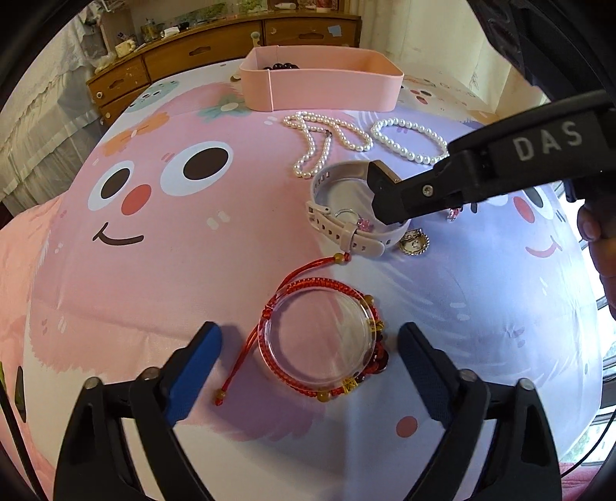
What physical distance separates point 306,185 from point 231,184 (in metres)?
0.055

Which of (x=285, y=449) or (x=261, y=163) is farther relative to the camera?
(x=261, y=163)

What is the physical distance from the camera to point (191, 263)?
0.133 metres

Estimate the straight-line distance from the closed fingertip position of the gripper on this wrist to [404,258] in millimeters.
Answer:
69

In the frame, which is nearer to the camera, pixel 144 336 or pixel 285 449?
pixel 285 449

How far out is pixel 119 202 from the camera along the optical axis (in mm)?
160

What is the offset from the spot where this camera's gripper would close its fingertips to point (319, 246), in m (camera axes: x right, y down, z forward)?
(0.008, -0.044, 0.007)

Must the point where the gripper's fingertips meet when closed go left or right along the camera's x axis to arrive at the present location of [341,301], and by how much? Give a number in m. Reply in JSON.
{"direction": "right", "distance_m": 0.018}

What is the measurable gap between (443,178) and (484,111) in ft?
1.212

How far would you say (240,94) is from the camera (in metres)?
0.233

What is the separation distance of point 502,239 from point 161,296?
0.248 metres

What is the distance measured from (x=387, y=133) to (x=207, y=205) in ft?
0.558

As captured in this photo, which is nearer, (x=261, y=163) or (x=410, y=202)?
(x=410, y=202)

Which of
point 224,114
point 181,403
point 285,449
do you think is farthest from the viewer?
point 224,114

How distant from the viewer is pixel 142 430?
40 millimetres

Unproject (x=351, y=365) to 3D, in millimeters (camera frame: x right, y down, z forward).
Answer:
(22, 52, 109)

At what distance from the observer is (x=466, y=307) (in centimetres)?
12.0

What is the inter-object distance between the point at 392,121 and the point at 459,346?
20.3cm

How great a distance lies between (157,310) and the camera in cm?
12.1

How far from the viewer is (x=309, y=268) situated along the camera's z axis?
0.131 m

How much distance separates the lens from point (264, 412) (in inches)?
3.89

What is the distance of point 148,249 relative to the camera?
138mm

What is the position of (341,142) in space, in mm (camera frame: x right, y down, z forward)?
(29, -101, 182)

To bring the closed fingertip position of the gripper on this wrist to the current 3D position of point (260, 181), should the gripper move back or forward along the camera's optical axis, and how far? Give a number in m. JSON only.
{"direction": "forward", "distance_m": 0.030}

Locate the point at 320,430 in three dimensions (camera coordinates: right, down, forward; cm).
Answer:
(0.7, 8.3, 9.5)

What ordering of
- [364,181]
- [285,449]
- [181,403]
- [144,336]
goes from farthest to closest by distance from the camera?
1. [364,181]
2. [144,336]
3. [285,449]
4. [181,403]

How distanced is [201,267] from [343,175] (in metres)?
0.110
